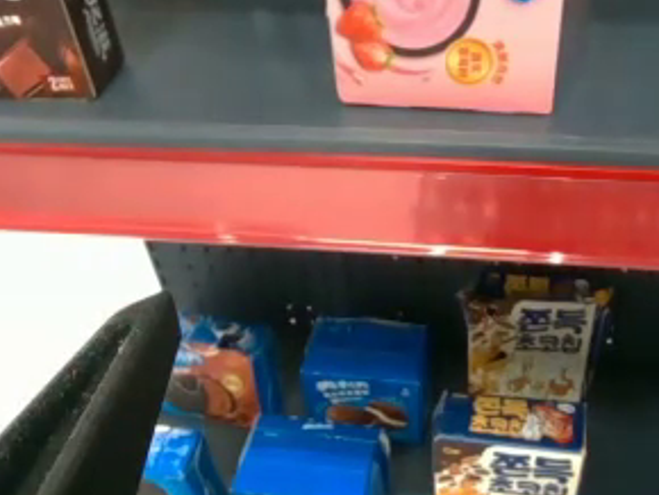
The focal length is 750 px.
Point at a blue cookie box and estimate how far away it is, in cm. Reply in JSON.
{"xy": [366, 359], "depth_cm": 65.2}
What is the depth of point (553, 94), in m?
0.310
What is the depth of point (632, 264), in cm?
30.7
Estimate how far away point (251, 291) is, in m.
0.800
